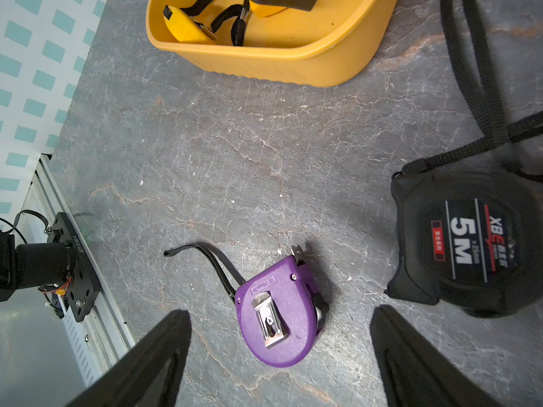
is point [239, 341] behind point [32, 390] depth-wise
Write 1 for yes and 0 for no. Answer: 0
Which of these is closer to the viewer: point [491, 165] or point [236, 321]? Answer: point [491, 165]
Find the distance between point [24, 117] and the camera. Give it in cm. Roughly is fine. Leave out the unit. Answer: 50
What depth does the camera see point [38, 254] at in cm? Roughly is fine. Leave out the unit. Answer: 36
